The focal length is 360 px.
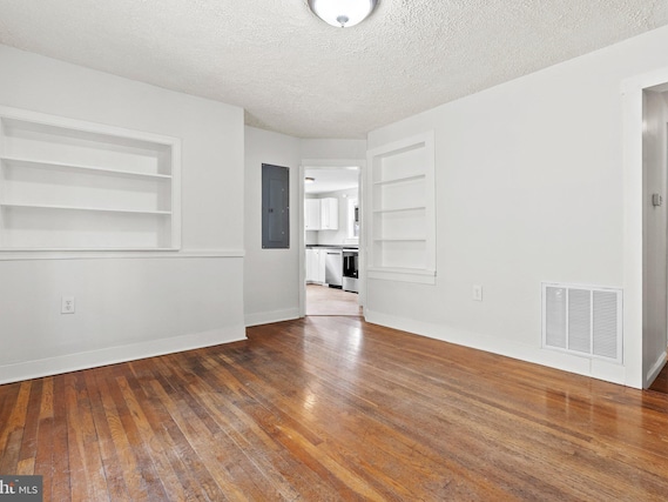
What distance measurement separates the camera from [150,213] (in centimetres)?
326

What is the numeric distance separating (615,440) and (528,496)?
76cm

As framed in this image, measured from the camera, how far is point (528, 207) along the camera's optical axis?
119 inches

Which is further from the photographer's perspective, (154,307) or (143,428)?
(154,307)

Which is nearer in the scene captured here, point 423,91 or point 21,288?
point 21,288

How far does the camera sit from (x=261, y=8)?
2.16 metres

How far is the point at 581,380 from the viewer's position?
8.49 ft

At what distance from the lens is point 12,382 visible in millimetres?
2588

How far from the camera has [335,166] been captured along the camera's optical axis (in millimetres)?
4957

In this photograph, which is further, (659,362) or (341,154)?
(341,154)

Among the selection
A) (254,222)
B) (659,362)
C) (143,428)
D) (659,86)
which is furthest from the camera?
(254,222)

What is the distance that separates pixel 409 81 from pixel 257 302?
10.0 ft

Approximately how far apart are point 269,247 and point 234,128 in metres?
1.56

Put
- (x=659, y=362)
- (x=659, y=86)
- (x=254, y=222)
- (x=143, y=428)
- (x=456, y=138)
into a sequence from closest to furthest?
(x=143, y=428)
(x=659, y=86)
(x=659, y=362)
(x=456, y=138)
(x=254, y=222)

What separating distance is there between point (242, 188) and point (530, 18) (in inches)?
111

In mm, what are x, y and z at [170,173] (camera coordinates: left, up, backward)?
(1531, 727, -3366)

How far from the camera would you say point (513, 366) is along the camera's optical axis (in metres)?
2.90

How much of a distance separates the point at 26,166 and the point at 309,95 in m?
2.40

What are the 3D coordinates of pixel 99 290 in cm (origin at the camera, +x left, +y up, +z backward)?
(195, -33, -299)

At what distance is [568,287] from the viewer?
277cm

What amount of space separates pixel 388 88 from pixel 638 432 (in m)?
3.04

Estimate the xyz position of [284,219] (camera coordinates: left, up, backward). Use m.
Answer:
(0.67, 0.43, -4.83)

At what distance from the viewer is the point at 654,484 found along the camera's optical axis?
145 centimetres
